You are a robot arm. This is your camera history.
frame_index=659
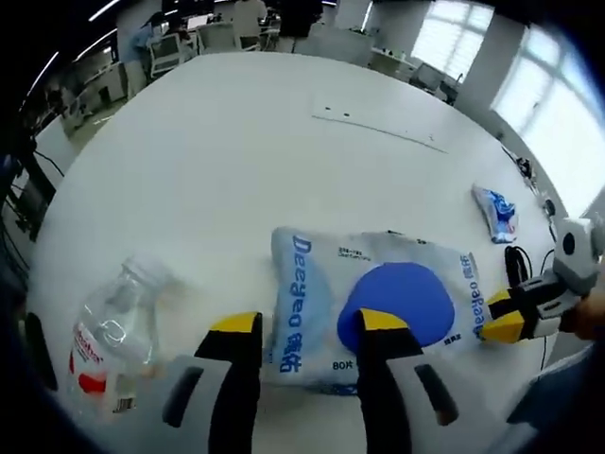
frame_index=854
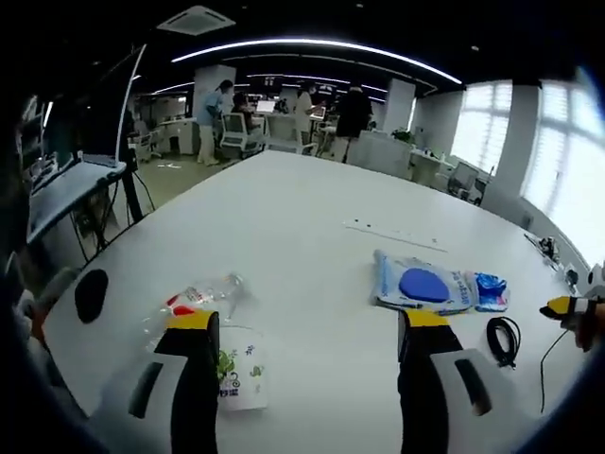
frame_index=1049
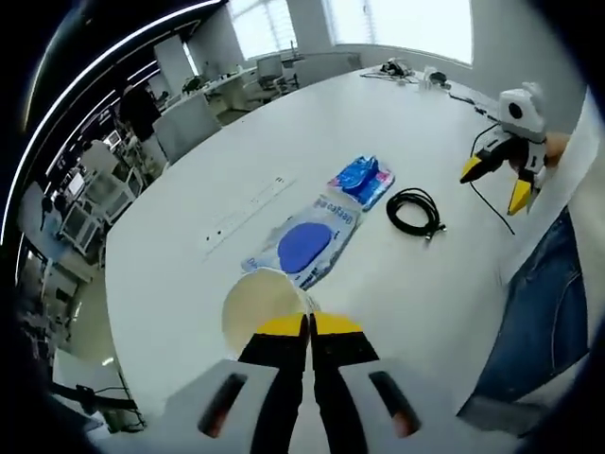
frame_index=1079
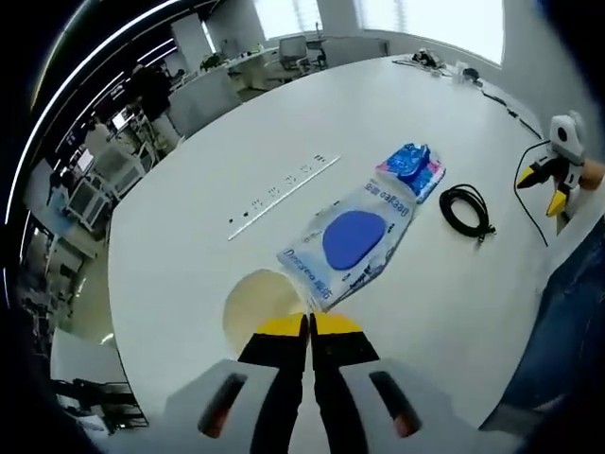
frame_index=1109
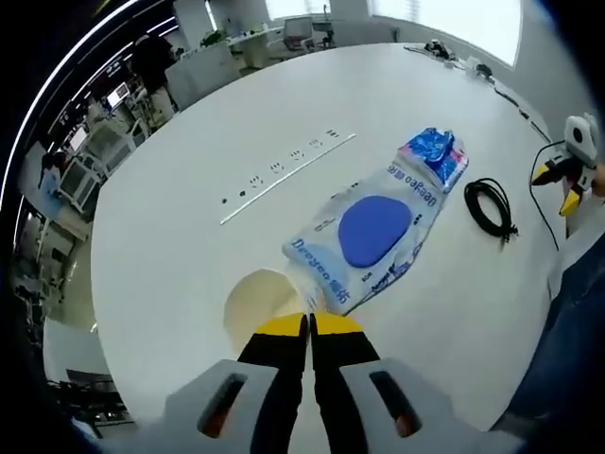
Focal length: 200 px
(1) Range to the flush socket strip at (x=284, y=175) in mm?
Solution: About 312mm
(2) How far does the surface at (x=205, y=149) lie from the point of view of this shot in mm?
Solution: About 385mm
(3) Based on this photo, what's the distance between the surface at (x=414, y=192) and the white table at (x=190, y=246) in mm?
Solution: About 345mm
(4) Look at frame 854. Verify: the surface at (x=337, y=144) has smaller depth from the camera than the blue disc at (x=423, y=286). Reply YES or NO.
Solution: NO
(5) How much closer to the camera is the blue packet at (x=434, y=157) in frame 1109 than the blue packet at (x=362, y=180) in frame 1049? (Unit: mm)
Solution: 142mm
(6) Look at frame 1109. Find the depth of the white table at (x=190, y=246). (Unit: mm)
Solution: About 274mm
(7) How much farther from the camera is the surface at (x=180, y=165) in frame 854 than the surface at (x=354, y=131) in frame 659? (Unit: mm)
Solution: 2650mm
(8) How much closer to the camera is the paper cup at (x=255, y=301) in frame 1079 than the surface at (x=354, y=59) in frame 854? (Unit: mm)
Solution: 3594mm
